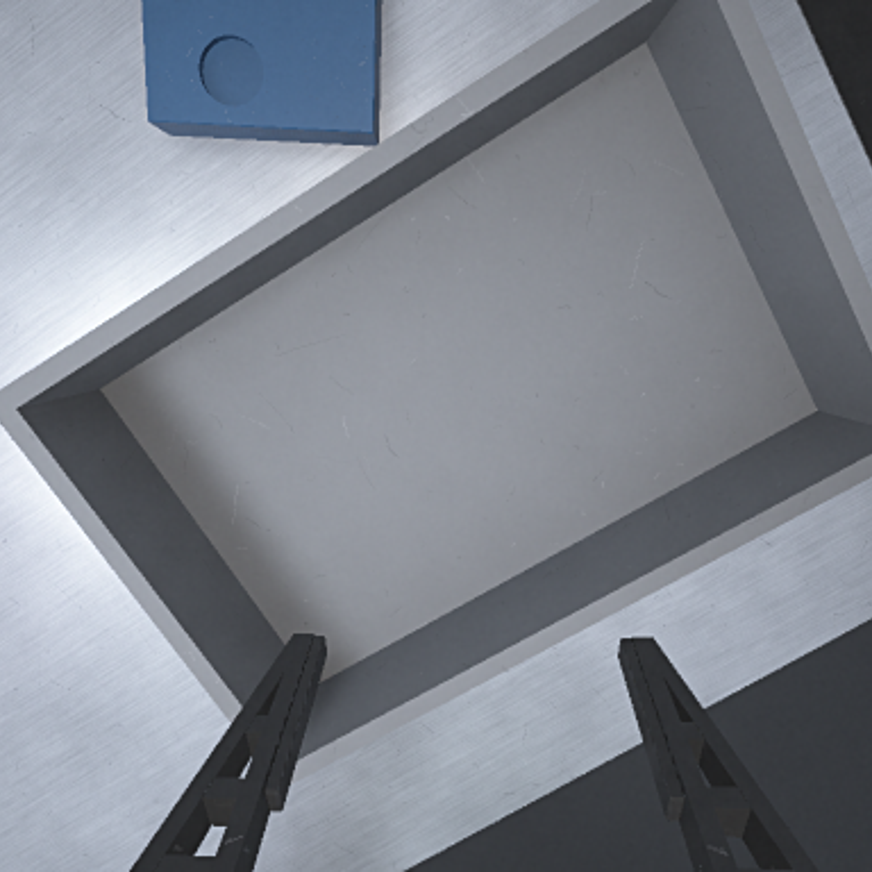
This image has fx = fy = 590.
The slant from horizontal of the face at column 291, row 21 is 0 deg.
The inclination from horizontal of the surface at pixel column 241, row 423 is 0 deg.
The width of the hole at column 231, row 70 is 23 mm.
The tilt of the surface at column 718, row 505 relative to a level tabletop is 90 deg.
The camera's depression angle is 78 deg.
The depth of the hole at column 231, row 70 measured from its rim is 3 mm.
